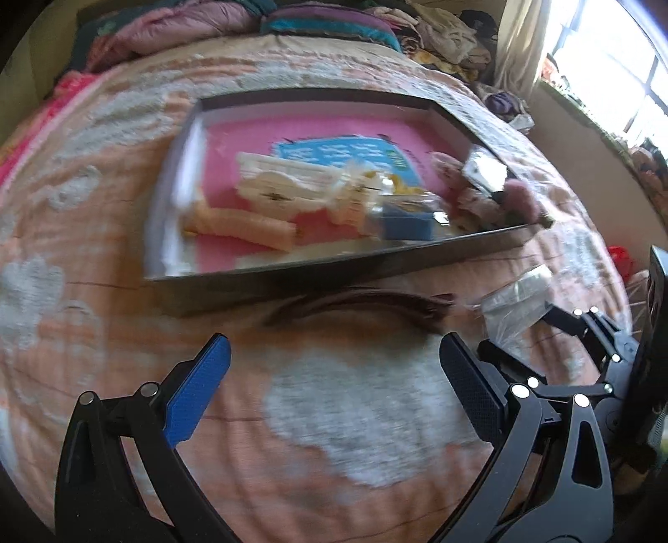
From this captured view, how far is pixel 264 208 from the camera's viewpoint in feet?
0.517

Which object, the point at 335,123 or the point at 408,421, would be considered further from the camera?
the point at 335,123

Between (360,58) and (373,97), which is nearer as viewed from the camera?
(373,97)

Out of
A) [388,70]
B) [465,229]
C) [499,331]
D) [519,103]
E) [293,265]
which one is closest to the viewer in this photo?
[293,265]

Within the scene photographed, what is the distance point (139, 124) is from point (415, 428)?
42.3 centimetres

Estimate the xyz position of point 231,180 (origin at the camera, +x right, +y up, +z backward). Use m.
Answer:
(-0.081, 0.068, -0.186)

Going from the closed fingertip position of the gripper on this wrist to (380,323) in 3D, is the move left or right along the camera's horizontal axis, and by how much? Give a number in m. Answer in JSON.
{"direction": "right", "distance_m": 0.027}

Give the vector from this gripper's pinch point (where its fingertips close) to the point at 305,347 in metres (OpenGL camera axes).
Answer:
(-0.014, -0.008, 0.001)

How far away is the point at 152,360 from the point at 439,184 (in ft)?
0.854

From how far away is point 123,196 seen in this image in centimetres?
16.1

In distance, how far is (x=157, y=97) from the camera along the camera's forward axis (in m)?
0.270

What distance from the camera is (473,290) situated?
0.166 m

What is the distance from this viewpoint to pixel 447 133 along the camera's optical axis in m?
0.277

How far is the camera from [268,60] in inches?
15.93

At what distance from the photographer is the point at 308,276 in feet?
0.393

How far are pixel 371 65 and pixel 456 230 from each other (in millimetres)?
551

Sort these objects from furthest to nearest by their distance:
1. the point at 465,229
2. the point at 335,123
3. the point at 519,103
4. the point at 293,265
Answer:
the point at 519,103, the point at 335,123, the point at 465,229, the point at 293,265

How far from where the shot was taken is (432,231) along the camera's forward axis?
0.426 feet

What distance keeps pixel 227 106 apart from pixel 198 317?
22.6 centimetres

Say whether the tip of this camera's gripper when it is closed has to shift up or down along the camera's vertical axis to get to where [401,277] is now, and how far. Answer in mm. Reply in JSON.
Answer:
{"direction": "up", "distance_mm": 27}

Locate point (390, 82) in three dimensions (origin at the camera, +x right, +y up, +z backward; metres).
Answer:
(0.119, 0.377, -0.422)

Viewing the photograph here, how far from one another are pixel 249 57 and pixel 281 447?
2.127ft

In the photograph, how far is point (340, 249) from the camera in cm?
16.1

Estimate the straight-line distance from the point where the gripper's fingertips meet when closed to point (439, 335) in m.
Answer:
0.068

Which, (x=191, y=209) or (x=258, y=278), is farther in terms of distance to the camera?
(x=191, y=209)

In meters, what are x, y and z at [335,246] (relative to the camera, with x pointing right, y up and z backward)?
(0.001, 0.012, -0.162)

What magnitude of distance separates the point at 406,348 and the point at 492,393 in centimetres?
7.6
